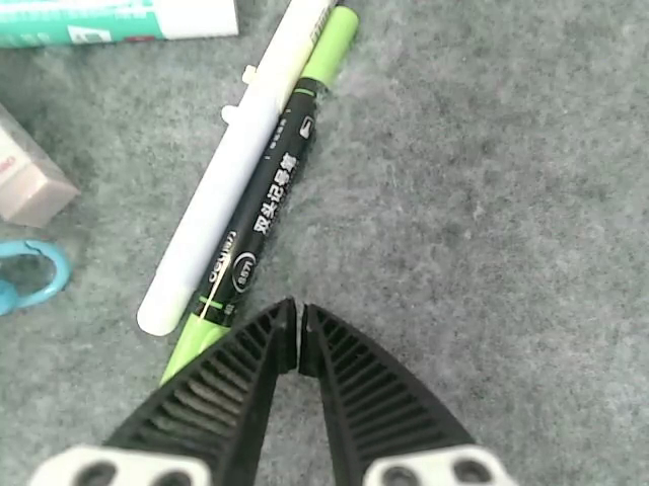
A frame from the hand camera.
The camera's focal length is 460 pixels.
How far back from the lens is the surface at 633,423, in mm? Answer in a sentence.

I'd estimate 140 millimetres.

Straight-line distance, the surface at 400,27 to the surface at 633,423, in mm? Tell me briefly.

Best guess: 142 millimetres.

Would the surface at 336,250 be more than 90 millimetres from the camera in this shot? Write 1 for yes and 0 for no.

1

distance from camera to the surface at 536,297, in mm? Tell me briefly.

Maybe 140 millimetres.

Need to know if the surface at 391,81 is further from the camera than the surface at 373,391. Write 1 for yes and 0 for no.

1

So how far away from us is the surface at 404,37 in this picture, in mm? Tell me briefly.

Looks like 143 millimetres.

